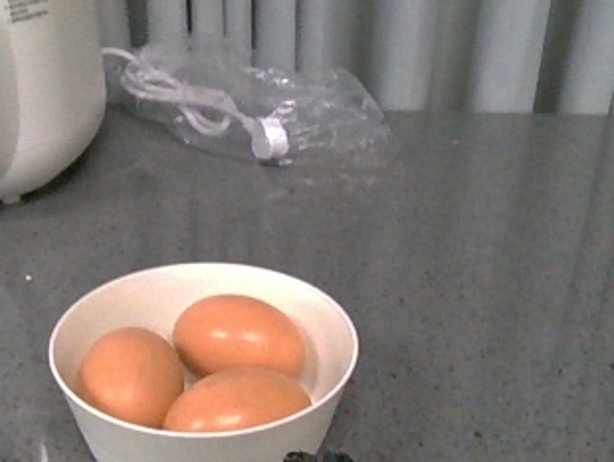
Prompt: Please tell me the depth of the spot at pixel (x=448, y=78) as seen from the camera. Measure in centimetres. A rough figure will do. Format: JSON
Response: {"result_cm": 76}

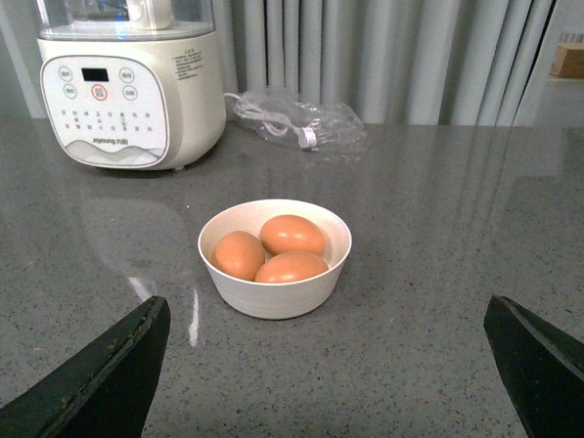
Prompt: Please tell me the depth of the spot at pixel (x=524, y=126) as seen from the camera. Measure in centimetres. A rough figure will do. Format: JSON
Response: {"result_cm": 71}

